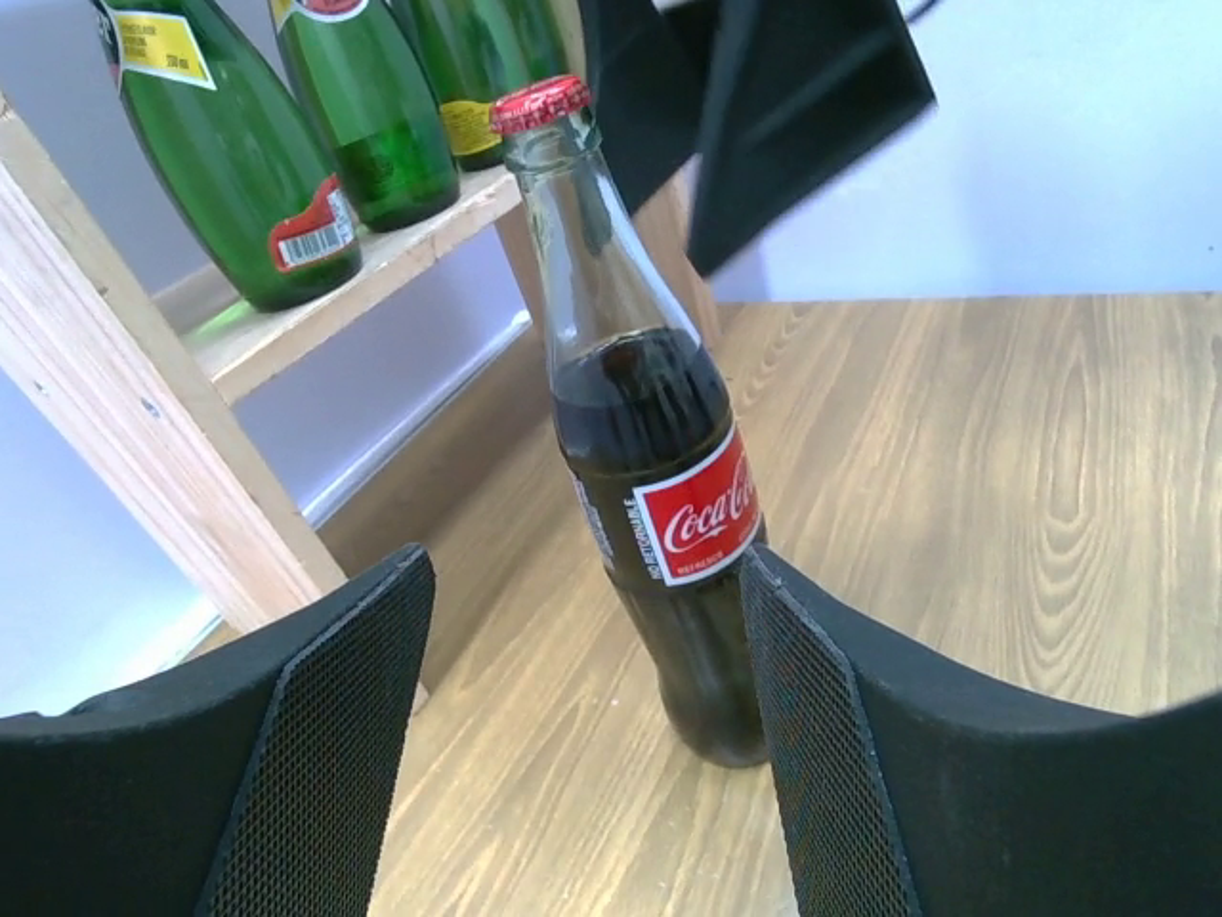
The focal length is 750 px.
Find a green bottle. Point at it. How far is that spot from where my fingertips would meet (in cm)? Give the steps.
Where the fingertips would meet: at (584, 562), depth: about 14.9 cm
Green bottle: at (235, 153), depth: about 30.6 cm
Forward = object depth - fingertip depth = 30.6 - 14.9 = 15.7 cm
Right of the fingertips: about -15.1 cm
Down from the fingertips: about -14.9 cm
Straight-line distance = sqrt(forward^2 + right^2 + down^2) = sqrt(15.7^2 + (-15.1)^2 + (-14.9)^2) = 26.4 cm
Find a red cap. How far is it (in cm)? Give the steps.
Position in the image: (558, 96)
Opposite edges: (491, 124), (585, 85)
Size in the image = sqrt((585 - 491)^2 + (124 - 85)^2) = 102 px
True size: about 2.6 cm
Depth = focal length * true size / size in the image = 750 * 2.6 / 102 = 19.1 cm
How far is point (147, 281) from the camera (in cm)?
50.5
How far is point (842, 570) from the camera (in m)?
0.411
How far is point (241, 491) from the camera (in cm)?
32.1
